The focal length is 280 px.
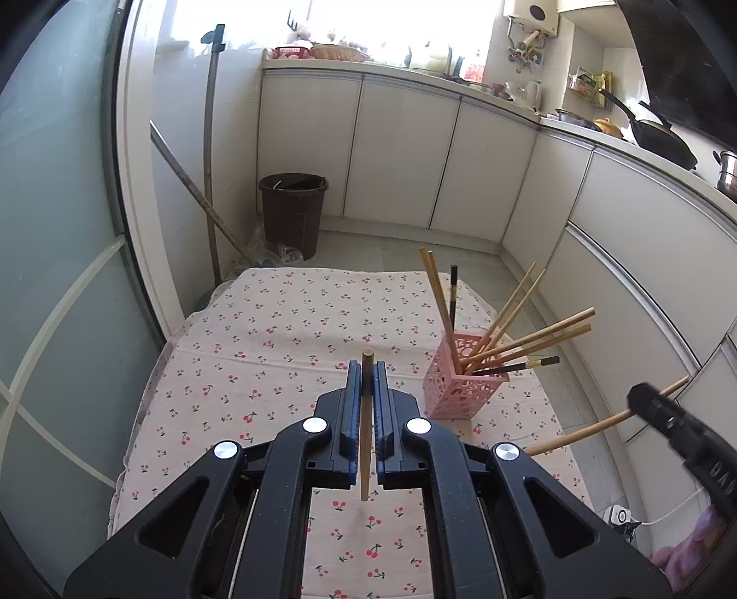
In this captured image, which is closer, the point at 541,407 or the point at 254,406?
the point at 254,406

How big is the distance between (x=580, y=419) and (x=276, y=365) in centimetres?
88.1

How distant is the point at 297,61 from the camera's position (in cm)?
76.8

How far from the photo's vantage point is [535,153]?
0.997 m

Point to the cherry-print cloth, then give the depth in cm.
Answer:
(286, 332), 43.1 cm

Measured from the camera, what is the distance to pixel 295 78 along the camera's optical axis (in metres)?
0.825

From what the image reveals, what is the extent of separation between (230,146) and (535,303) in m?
1.321

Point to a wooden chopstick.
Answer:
(365, 428)

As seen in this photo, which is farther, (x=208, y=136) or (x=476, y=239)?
(x=476, y=239)

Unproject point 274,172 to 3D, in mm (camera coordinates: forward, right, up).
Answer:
(1074, -398, 544)

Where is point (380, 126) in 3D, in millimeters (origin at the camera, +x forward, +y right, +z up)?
(976, 50, 690)

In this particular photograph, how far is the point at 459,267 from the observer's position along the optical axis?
123.3 cm

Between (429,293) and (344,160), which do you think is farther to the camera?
(344,160)

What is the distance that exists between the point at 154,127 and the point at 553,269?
1257 millimetres

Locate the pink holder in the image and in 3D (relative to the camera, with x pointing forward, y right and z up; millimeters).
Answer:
[460,386], at (305, 106, -99)

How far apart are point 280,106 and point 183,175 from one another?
728 millimetres

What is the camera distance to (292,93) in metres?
0.865

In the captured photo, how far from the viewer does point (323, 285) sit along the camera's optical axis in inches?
21.03

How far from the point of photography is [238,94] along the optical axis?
680mm

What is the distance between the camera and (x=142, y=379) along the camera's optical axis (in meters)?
0.337
